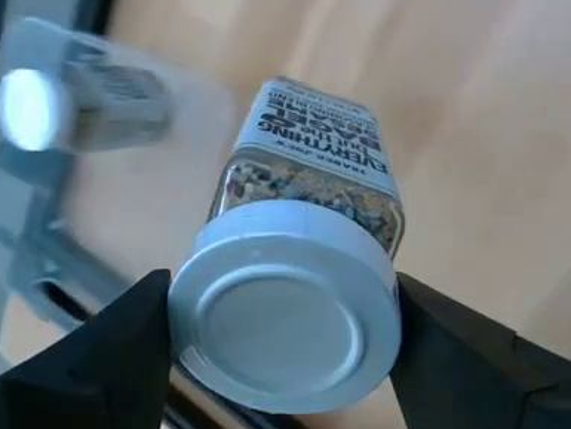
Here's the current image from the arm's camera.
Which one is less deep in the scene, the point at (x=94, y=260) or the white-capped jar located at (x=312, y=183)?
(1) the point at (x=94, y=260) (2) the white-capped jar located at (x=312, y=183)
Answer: 2
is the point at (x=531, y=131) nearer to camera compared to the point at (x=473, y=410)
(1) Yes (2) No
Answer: 2
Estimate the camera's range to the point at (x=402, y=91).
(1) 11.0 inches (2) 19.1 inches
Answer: 1
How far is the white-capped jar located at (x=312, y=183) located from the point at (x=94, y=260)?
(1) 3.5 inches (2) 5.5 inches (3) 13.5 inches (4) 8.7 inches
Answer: 3
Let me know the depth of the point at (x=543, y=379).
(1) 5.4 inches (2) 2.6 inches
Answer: 2
